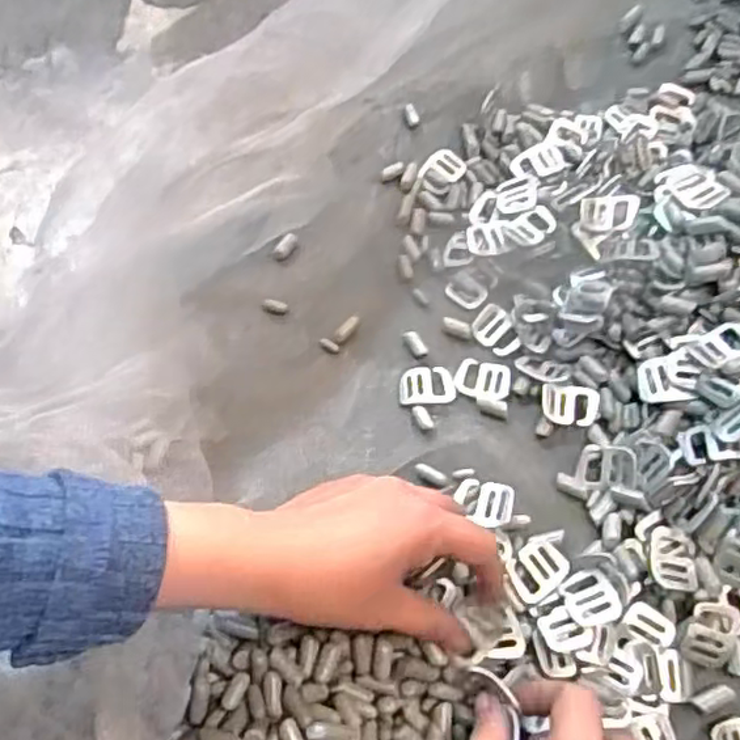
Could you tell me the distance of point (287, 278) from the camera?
528 mm

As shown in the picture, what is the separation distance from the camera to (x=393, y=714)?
1.216ft

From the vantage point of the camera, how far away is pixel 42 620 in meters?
0.279

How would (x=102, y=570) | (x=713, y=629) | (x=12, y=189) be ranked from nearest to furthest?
(x=102, y=570)
(x=713, y=629)
(x=12, y=189)

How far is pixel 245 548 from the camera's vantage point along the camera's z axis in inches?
12.67

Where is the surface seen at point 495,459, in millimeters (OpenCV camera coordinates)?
(73, 52, 455)

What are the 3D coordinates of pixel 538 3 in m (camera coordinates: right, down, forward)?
(0.133, -0.289, 0.635)

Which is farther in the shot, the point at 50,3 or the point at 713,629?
the point at 50,3

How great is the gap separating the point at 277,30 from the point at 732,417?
1.130 feet

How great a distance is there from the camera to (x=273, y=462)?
0.463m

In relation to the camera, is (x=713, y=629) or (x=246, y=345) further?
(x=246, y=345)

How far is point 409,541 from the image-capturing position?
1.121 ft

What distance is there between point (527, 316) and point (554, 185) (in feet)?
0.323

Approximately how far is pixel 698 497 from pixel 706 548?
0.095 ft

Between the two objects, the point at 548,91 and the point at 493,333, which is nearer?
the point at 493,333

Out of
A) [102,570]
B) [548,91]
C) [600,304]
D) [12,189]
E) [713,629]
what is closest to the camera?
[102,570]

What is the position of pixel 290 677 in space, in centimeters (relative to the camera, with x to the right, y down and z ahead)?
(-3.7, 14.2, 35.7)

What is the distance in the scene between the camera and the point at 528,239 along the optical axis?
509 millimetres

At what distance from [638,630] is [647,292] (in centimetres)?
19.7

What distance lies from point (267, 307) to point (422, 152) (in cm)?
16.6

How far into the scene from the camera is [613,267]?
0.487 m

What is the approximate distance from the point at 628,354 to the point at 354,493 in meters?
0.209

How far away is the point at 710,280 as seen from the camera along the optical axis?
444 mm
